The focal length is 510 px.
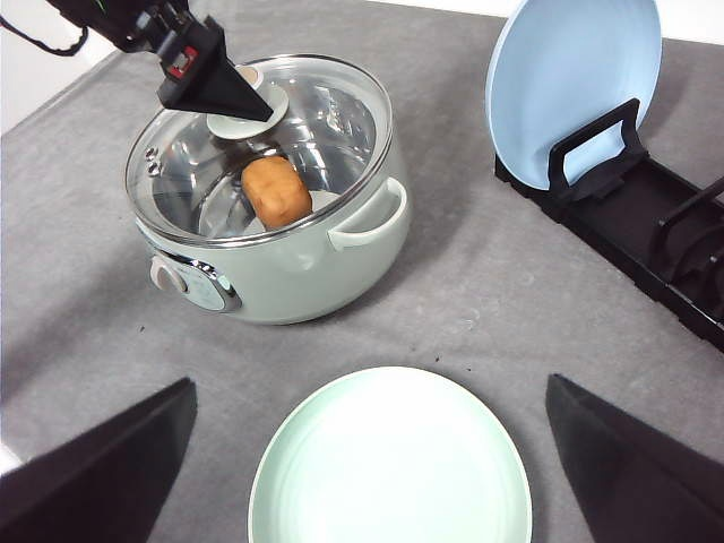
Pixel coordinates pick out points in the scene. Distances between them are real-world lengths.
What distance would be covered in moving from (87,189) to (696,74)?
76.8 centimetres

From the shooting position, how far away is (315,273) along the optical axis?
0.42m

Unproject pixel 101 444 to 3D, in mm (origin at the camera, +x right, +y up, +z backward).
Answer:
(-48, -31, -91)

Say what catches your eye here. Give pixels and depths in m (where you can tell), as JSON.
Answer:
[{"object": "potato", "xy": [277, 190], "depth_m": 0.472}, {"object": "green plate", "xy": [389, 457], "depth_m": 0.398}, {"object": "glass lid", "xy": [329, 125]}]

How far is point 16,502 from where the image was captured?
0.237ft

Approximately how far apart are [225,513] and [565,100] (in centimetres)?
47.5

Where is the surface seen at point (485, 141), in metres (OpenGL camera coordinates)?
(0.133, 0.150, -0.598)

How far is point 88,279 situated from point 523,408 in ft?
1.58

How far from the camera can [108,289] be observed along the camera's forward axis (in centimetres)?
56.5

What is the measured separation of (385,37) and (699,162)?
46.5 centimetres

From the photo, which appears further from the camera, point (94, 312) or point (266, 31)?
point (266, 31)

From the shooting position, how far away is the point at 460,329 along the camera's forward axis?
0.46m

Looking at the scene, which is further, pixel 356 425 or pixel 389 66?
pixel 389 66

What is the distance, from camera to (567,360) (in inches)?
16.82

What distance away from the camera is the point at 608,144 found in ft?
1.70

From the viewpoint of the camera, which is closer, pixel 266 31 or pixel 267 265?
pixel 267 265

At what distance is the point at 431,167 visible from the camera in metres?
0.59

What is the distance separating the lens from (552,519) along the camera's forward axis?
1.184ft
